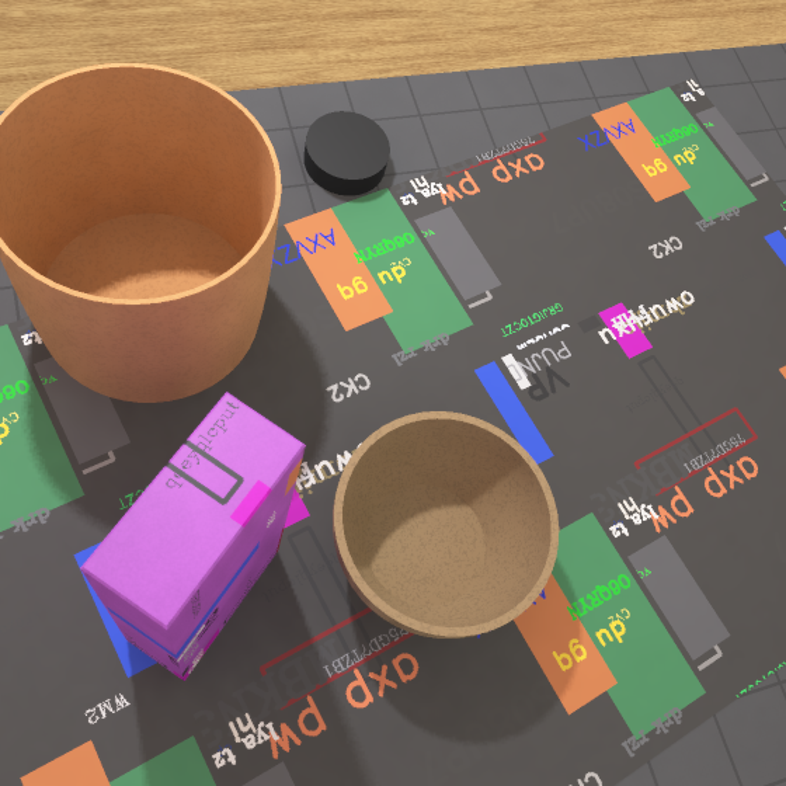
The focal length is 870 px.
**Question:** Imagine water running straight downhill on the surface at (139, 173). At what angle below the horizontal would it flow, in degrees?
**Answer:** 87

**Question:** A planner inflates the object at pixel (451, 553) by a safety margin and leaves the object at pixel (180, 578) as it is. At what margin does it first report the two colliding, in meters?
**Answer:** 0.020

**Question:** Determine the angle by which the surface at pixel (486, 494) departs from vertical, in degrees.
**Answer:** 32

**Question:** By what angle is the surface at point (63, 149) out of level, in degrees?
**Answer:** 89

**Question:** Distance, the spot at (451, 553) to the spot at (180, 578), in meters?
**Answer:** 0.185

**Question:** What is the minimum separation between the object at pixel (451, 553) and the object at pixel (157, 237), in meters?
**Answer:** 0.076

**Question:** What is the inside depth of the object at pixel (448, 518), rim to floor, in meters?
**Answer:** 0.045

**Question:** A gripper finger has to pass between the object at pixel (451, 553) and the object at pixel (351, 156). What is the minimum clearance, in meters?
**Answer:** 0.156

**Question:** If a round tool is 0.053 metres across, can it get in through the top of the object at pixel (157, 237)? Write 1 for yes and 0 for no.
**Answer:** 1

